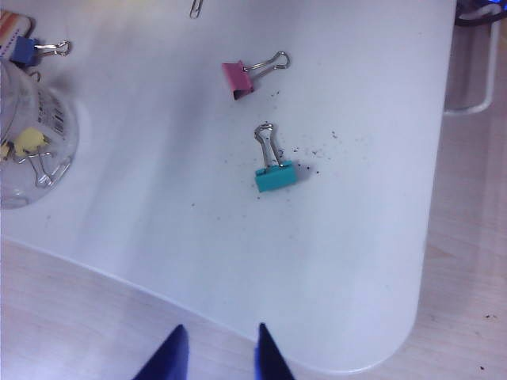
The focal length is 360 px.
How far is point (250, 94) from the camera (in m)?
0.264
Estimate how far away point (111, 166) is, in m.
0.269
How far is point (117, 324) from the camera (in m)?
0.293
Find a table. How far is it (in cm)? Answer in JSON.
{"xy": [333, 262], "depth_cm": 21.9}
